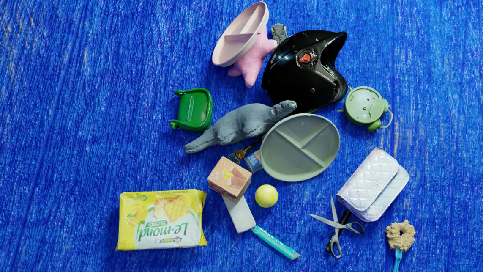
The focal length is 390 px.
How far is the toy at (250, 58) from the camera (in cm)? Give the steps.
Edges: (265, 26), (234, 76)
True size across the line of sight ~ 17.5 cm
Apparent size = sqrt((265 - 234)**2 + (76 - 26)**2) = 59 px
Distance = focal length * true size / apparent size = 390 * 17.5 / 59 = 115.7 cm
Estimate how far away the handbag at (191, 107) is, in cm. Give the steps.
Edges: (195, 88), (195, 132)
True size across the line of sight ~ 13.0 cm
Apparent size = 132 - 88 = 44 px
Distance = focal length * true size / apparent size = 390 * 13.0 / 44 = 115.2 cm
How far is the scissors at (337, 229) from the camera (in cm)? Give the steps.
Edges: (330, 198), (364, 230)
True size across the line of sight ~ 13.1 cm
Apparent size = sqrt((364 - 330)**2 + (230 - 198)**2) = 47 px
Distance = focal length * true size / apparent size = 390 * 13.1 / 47 = 108.7 cm
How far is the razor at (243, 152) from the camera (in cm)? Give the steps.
Edges: (227, 157), (265, 135)
True size across the line of sight ~ 12.9 cm
Apparent size = sqrt((265 - 227)**2 + (157 - 135)**2) = 44 px
Distance = focal length * true size / apparent size = 390 * 12.9 / 44 = 114.3 cm
